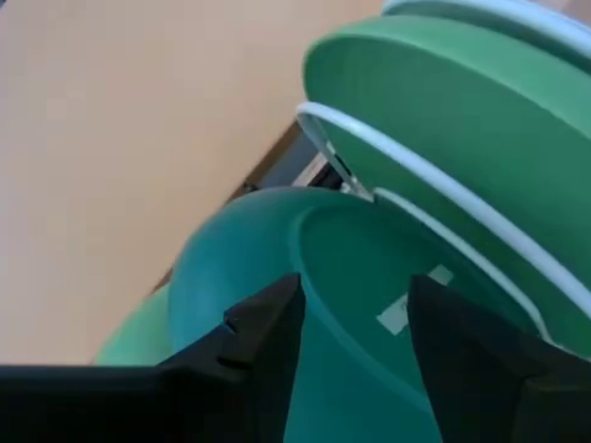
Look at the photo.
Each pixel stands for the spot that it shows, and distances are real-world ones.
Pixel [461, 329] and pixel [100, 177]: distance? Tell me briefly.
About 55.6 centimetres apart.
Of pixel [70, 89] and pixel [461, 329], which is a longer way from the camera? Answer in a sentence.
The farther one is pixel [70, 89].
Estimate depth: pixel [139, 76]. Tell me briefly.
56.1 centimetres, roughly.
